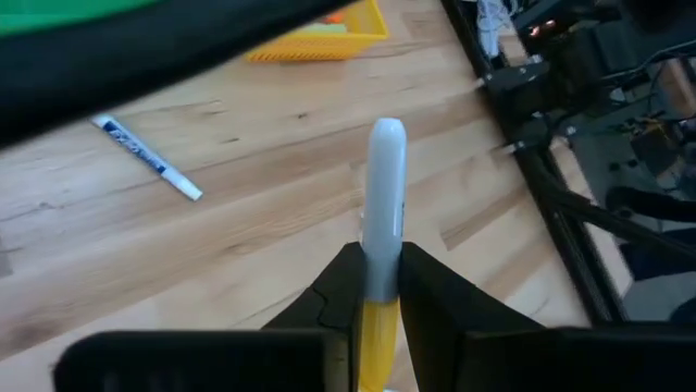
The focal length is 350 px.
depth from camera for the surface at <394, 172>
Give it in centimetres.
Approx. 9.5 cm
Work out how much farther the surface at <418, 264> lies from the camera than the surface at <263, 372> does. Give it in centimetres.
Approx. 5.2 cm
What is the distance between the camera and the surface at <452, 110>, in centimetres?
Approx. 47.5 cm
